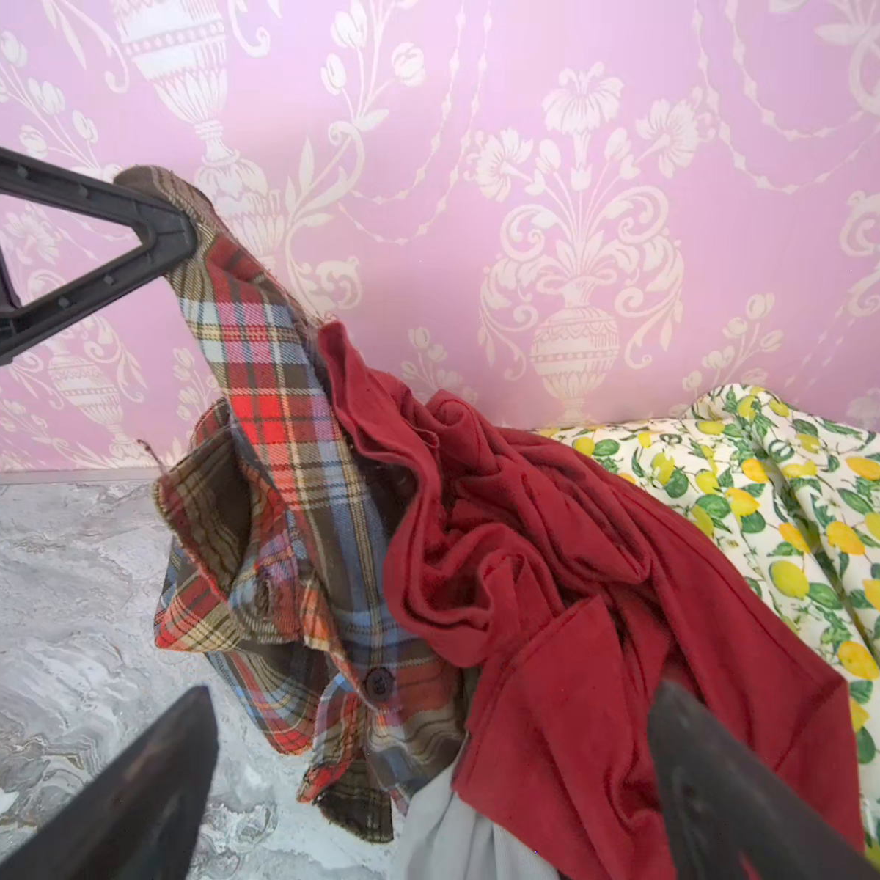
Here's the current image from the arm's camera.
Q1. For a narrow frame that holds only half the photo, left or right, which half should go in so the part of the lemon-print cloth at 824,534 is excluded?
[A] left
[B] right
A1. A

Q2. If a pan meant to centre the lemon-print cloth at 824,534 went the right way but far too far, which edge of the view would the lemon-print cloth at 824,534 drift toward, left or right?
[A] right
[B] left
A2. B

